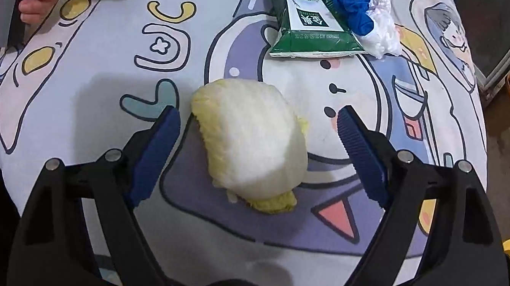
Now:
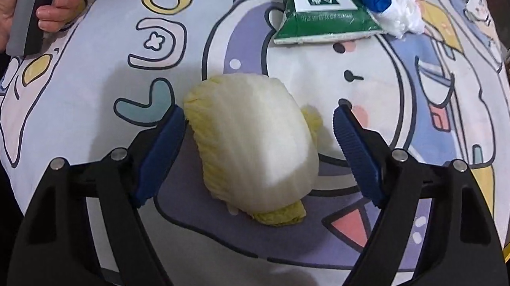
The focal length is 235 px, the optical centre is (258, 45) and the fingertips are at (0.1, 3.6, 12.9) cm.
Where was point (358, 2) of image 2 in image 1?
[344, 26]
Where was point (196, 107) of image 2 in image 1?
[204, 105]
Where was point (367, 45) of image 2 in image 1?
[350, 63]
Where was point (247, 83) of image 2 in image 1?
[249, 87]
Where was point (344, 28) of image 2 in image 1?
[331, 47]
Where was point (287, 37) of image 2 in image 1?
[281, 51]
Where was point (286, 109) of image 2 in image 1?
[283, 112]
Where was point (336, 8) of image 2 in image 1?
[325, 29]
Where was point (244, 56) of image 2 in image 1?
[242, 65]
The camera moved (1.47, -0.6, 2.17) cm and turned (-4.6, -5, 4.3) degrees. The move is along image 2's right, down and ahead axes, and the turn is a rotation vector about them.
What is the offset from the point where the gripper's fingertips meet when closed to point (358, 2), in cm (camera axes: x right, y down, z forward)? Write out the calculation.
In image 1: (344, 26)
Lens distortion: small
Without the rotation = (344, 26) rotated by (4.6, 5, -4.3) degrees = (367, -2)
Shift in x = 367 - 358 = 9 px, too small to triangulate
Estimated depth ≈ 17.8 cm
Right of the camera ≈ 8.2 cm
Down from the camera ≈ -3.5 cm
From the fingertips = (right, down, depth) - fingertips = (8.2, -3.5, 17.8) - (0.1, 3.6, 12.9) = (8.1, -7.1, 4.9) cm
Between the fingers? no
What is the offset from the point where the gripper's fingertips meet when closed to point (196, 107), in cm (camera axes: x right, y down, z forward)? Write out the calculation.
In image 1: (204, 105)
Lens distortion: small
Without the rotation = (204, 105) rotated by (4.6, 5, -4.3) degrees = (230, 88)
Shift in x = 230 - 196 = 34 px
Pixels from centre = 230 - 258 = -28 px
Depth = (focal length · move right - pixels from centre · move ahead) / shift = (235 · 1.47 - (-28) · 2.17) / 34 = (345.45 - (-60.76)) / 34 = 406.21 / 34 = 11.9 cm
Right of the camera ≈ -3.3 cm
Down from the camera ≈ 3.3 cm
From the fingertips = (right, down, depth) - fingertips = (-3.3, 3.3, 11.9) - (0.1, 3.6, 12.9) = (-3.4, -0.3, -1.0) cm
Between the fingers? maybe
